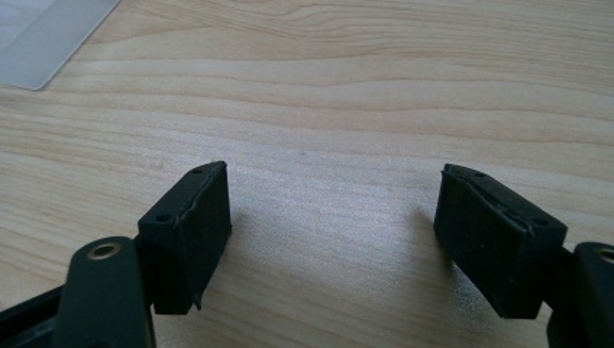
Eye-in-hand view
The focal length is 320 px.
How far does the camera sit from the spot at pixel column 136, row 51? (Unit: centimeters)
Answer:
14.6 centimeters
Which is closer to where the photo was taken from, the spot at pixel column 271, row 202 or the spot at pixel column 394, row 44?
Answer:
the spot at pixel column 271, row 202
Which is more close to camera, the spot at pixel column 65, row 164 or the spot at pixel column 552, row 41?
Answer:
the spot at pixel column 65, row 164
Estimate how far from the lens the spot at pixel column 191, row 152 is. (Unit: centimeters)
Answer:
12.0 centimeters
Kindly provide the distance between the spot at pixel column 552, row 41 and the spot at pixel column 271, row 202. (Unit: centimeters)
Answer:
15.6 centimeters
Q: distance between the spot at pixel column 65, row 164 and the spot at pixel column 394, row 44? (Unit: centimeters)
Answer:
14.8 centimeters
